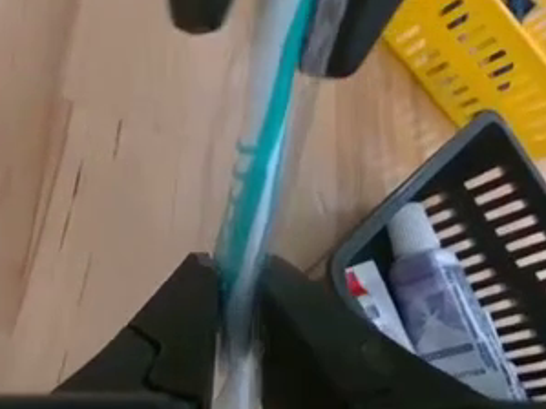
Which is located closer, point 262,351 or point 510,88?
point 262,351

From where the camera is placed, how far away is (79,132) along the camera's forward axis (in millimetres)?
176

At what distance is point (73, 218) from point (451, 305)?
13.4 cm

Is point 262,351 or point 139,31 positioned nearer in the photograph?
point 262,351

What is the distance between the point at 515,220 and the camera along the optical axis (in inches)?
8.90

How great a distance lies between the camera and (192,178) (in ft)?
0.65

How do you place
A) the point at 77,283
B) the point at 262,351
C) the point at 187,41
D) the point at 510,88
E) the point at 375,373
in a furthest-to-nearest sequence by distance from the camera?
the point at 510,88 > the point at 187,41 > the point at 77,283 > the point at 262,351 > the point at 375,373

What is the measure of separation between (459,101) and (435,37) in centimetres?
3.4

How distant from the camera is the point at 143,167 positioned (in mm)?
186

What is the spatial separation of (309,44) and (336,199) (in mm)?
144

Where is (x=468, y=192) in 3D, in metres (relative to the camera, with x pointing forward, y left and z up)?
(0.229, -0.070, 0.005)

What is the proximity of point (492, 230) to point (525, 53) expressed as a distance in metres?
0.08

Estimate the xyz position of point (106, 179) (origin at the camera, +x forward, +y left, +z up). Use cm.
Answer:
(17.7, 5.1, 0.8)

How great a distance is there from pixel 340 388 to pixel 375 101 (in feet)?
0.72

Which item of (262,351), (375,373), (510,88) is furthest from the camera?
(510,88)

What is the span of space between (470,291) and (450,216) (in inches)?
1.16

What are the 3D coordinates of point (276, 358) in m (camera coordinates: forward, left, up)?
(0.085, 0.000, -0.022)

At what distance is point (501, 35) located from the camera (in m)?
0.26

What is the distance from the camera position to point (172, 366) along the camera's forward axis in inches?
2.58

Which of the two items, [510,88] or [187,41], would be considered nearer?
[187,41]

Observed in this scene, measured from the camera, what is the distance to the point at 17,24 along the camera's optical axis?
173 mm

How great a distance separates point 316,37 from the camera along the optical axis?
95 mm

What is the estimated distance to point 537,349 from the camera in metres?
0.24
